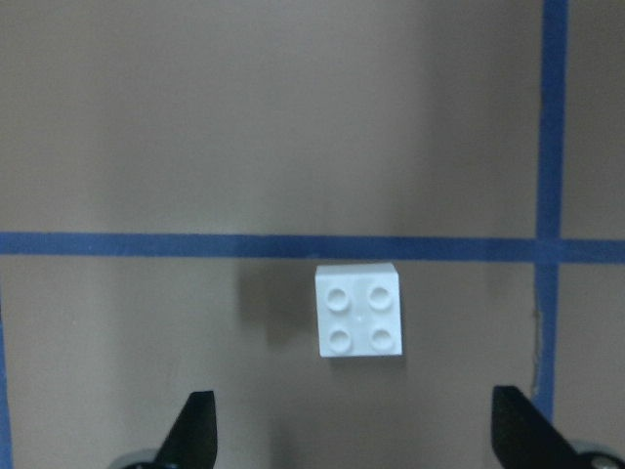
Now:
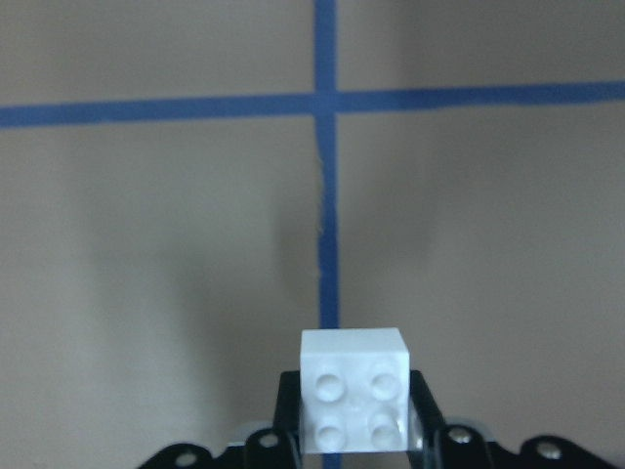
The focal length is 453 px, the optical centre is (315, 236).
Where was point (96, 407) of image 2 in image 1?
out of view
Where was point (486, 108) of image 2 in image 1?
out of view
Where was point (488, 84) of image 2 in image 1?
out of view
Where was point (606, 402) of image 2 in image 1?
out of view
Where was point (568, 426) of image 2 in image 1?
out of view
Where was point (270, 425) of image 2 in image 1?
on the gripper
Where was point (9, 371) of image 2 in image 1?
out of view
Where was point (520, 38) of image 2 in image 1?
out of view
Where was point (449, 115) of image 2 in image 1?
out of view
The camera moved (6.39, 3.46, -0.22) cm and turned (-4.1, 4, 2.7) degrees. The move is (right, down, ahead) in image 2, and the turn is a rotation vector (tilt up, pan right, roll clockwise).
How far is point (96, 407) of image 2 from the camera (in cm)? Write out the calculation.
Match in image 1: out of view, so can't triangulate
Estimated depth ≈ 22.7 cm
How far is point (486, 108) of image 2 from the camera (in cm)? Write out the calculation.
Match in image 1: out of view, so can't triangulate
Estimated depth ≈ 20.6 cm
